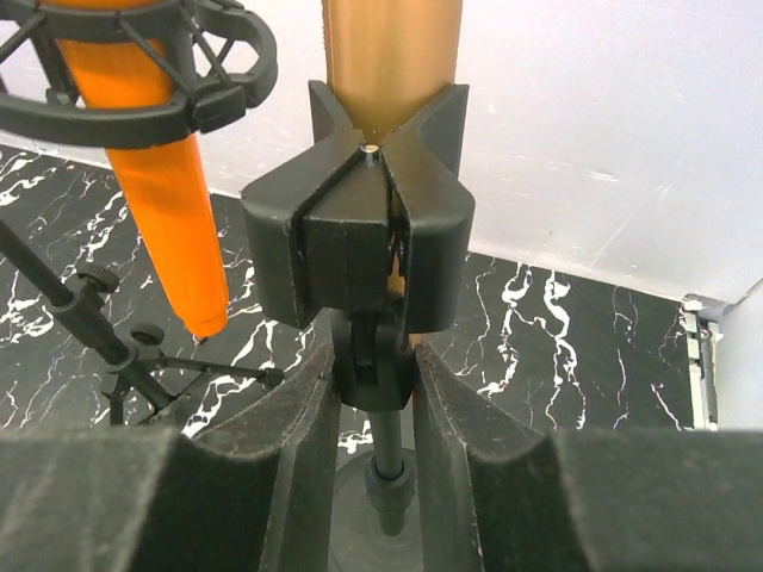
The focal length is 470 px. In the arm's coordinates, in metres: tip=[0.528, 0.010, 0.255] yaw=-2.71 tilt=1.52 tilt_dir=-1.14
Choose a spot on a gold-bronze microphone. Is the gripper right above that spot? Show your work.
Gold-bronze microphone: pixel (395, 48)
Spot straight below the gripper: (377, 352)
Gap right in the image ≈ 0.004 m
Gap up in the image ≈ 0.026 m
Image right, in the arm's axes = (cos(yaw), sin(yaw)) = (cos(-2.71), sin(-2.71)) = (-0.908, -0.418)
Image up, in the arm's axes = (-sin(yaw), cos(yaw)) = (0.418, -0.908)
Move = gap right × image right + gap up × image up = 0.004 × (-0.908, -0.418) + 0.026 × (0.418, -0.908) = (0.007, -0.025) m
New position = tip + move = (0.528, 0.010) + (0.007, -0.025) = (0.535, -0.015) m
Length of the move = √(0.007² + (-0.025)²) = 0.026 m
Lined up (within 0.02 m)? 0.026 ≥ 0.02, so no
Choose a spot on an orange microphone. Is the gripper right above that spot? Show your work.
Orange microphone: pixel (166, 201)
Spot straight below the gripper: (377, 352)
Gap right in the image ≈ -0.085 m
Gap up in the image ≈ 0.068 m
Image right, in the arm's axes = (cos(yaw), sin(yaw)) = (cos(-2.71), sin(-2.71)) = (-0.908, -0.418)
Image up, in the arm's axes = (-sin(yaw), cos(yaw)) = (0.418, -0.908)
Move = gap right × image right + gap up × image up = -0.085 × (-0.908, -0.418) + 0.068 × (0.418, -0.908) = (0.106, -0.026) m
New position = tip + move = (0.528, 0.010) + (0.106, -0.026) = (0.634, -0.016) m
Length of the move = √(0.106² + (-0.026)²) = 0.109 m
Lined up (within 0.02 m)? 0.109 ≥ 0.02, so no
